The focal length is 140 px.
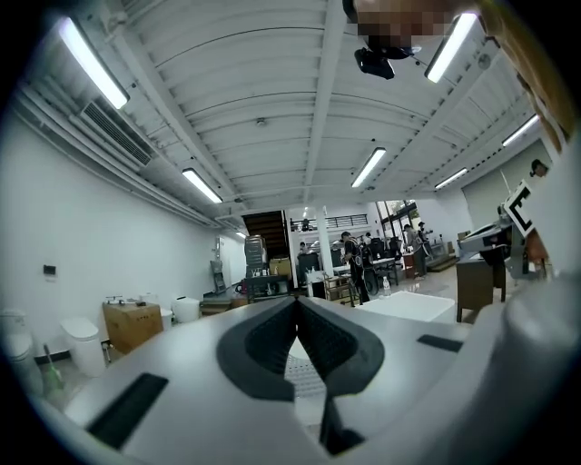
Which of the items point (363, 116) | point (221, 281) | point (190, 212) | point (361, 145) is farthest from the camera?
point (221, 281)

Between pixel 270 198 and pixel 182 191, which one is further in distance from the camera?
pixel 270 198

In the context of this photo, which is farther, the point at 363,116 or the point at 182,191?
the point at 182,191

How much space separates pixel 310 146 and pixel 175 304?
153.53 inches

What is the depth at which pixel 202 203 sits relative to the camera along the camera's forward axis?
319.3 centimetres

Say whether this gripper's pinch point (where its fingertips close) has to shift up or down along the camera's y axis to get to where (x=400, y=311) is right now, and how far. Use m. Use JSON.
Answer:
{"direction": "down", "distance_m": 0.652}

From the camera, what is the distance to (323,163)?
96.83 inches

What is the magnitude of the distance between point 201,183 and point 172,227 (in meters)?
1.597

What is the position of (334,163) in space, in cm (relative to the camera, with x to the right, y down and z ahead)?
(82.1, -131.4, 248.0)

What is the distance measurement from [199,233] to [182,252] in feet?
2.966

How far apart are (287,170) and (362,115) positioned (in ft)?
5.279

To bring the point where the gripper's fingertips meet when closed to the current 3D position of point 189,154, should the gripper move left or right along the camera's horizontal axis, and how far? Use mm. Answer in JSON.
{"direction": "left", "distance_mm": 1625}

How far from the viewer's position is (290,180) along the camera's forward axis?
9.562 ft

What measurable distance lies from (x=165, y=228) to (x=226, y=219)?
1.885 meters

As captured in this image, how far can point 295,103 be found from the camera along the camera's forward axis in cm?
128.4

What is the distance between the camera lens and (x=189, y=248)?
3.089 metres

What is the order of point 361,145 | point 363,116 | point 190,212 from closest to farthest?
point 363,116 < point 361,145 < point 190,212

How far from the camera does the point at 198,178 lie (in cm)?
179.7

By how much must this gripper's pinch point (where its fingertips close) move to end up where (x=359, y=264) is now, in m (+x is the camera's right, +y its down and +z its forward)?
(1.051, 0.496, 1.921)

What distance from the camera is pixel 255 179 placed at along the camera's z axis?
2.709 m

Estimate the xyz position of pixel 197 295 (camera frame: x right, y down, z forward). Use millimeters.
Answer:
(-2551, 1747, 3023)

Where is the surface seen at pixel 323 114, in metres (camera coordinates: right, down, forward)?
(0.359, -1.351, 1.295)

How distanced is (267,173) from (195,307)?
123.37 inches

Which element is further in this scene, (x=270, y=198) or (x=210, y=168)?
(x=270, y=198)

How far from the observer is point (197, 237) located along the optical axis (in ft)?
11.506

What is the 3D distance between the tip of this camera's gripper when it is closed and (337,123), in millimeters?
2219

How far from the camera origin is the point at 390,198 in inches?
152.99
